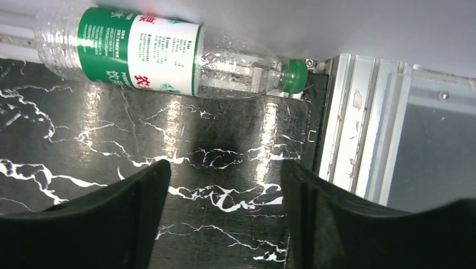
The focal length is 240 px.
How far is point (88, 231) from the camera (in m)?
0.067
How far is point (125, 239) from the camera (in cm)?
8.9
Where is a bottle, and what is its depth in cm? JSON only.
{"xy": [113, 47], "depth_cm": 18.9}
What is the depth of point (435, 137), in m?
0.281
